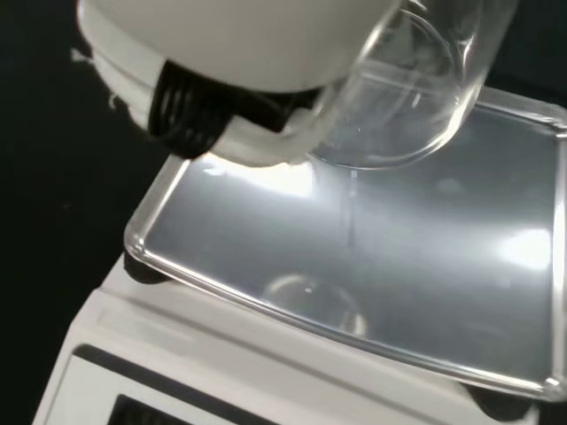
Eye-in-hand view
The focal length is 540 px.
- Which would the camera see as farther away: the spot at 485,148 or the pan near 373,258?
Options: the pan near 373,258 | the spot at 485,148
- the spot at 485,148
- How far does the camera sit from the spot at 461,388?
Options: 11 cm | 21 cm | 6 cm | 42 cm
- 21 cm
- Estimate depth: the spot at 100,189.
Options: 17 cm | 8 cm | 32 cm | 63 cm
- 32 cm
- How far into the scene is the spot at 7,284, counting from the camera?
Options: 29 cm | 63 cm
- 29 cm
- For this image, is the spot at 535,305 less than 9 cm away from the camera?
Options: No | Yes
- No
